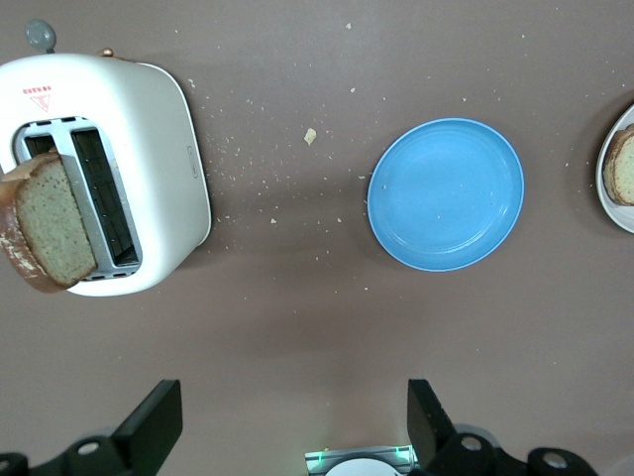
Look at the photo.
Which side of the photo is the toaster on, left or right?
Left.

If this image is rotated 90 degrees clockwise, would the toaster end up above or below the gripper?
Above.

